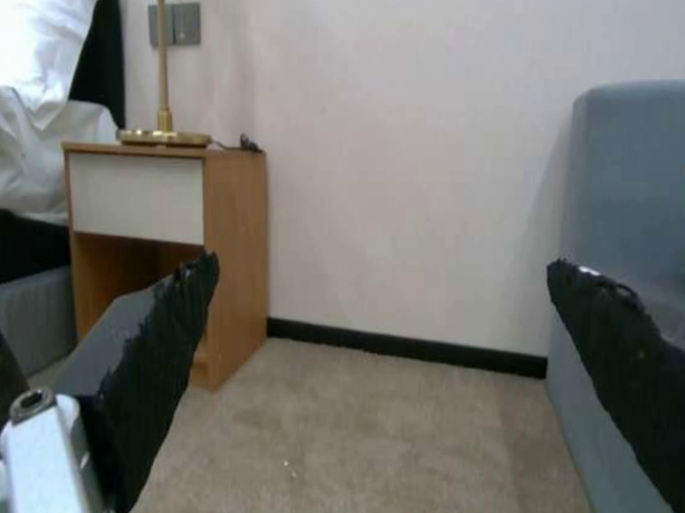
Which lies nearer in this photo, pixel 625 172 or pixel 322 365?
pixel 625 172

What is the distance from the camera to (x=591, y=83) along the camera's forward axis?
0.976 metres

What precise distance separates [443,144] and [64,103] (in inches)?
39.80

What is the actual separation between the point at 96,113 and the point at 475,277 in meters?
1.181

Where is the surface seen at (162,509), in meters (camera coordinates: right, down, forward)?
(-0.302, 0.318, 0.653)

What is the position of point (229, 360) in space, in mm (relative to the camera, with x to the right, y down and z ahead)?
(-294, 204, 1024)

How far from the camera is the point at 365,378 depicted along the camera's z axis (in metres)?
1.058

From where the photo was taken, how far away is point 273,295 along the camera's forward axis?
4.106ft

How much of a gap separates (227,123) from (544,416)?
1.073 meters

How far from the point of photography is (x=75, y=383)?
7.3cm

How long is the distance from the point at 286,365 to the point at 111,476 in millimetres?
1056

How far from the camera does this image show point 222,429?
0.843m

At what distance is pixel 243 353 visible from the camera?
1095 millimetres

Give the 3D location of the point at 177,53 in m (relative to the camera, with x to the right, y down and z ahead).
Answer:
(-0.517, -0.476, 1.248)

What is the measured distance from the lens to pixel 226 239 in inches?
39.05

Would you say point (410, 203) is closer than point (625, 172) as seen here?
No

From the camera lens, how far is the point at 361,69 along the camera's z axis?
44.04 inches

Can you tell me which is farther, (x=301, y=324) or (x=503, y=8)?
(x=301, y=324)

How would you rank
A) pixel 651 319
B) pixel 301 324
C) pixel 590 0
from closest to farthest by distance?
pixel 651 319 → pixel 590 0 → pixel 301 324

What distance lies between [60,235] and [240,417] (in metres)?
0.646

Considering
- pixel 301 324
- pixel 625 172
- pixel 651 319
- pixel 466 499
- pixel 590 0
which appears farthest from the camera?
pixel 301 324

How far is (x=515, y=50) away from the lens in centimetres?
101.3

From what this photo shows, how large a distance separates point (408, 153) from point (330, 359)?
0.496 meters
